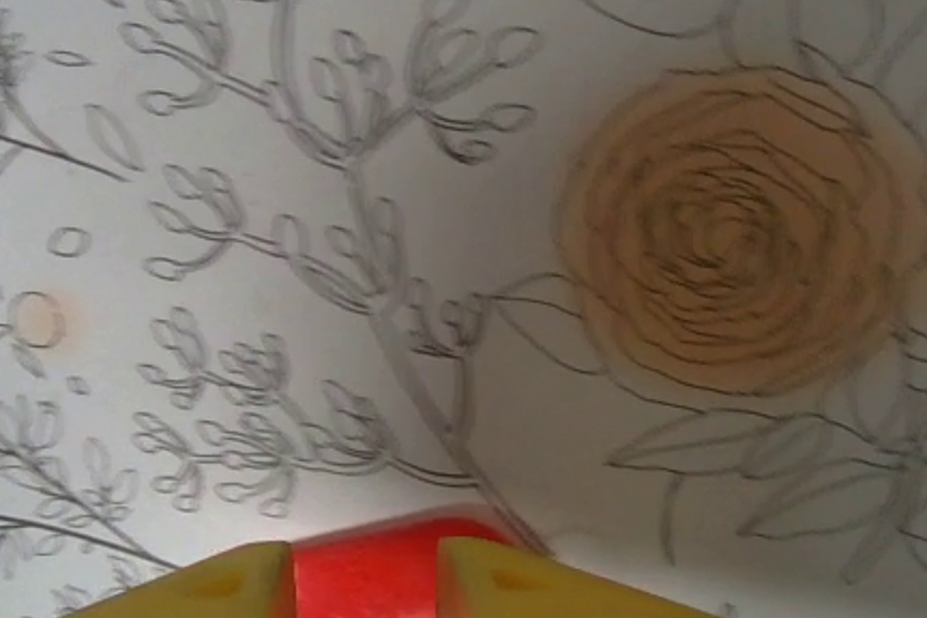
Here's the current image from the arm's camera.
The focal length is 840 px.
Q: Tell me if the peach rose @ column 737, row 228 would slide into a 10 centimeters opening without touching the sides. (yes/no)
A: Yes
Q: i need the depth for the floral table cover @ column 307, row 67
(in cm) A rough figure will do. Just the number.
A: 11
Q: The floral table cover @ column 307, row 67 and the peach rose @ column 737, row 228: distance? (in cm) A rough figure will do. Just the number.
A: 6
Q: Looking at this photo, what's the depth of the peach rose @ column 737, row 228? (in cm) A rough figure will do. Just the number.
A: 10
